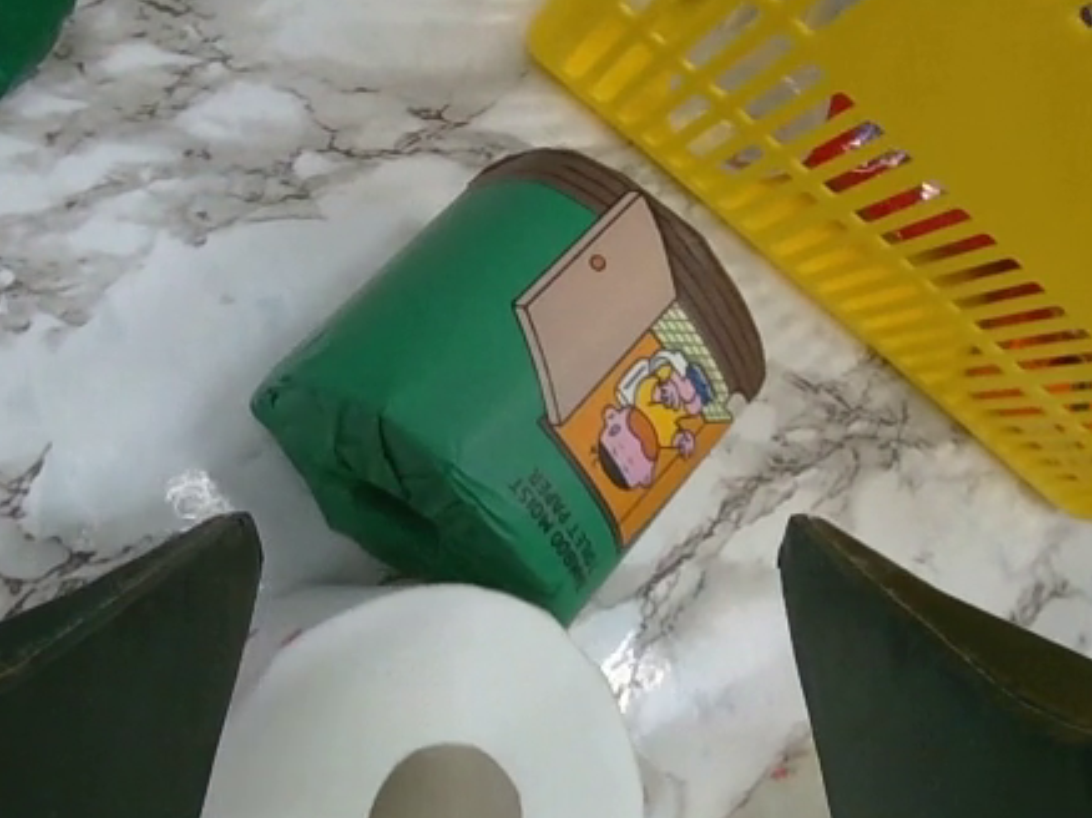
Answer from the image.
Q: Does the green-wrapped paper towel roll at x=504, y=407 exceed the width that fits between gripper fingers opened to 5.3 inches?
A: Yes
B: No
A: B
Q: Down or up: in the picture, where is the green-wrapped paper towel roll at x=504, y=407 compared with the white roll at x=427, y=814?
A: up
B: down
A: A
